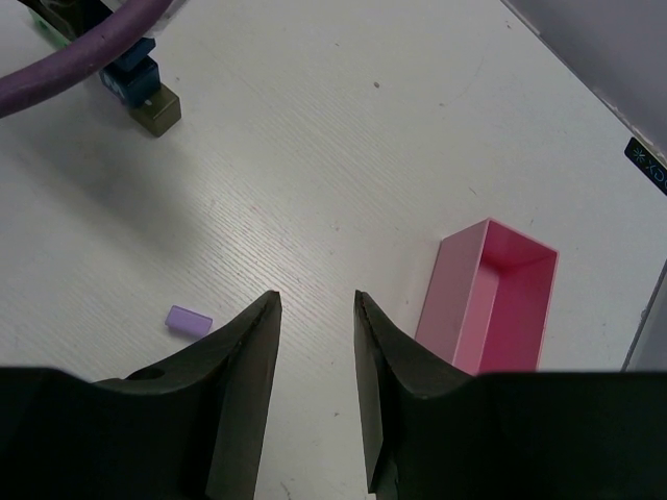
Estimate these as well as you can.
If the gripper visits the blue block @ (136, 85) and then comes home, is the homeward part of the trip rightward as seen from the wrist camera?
yes
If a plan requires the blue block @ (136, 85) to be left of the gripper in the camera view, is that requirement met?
yes
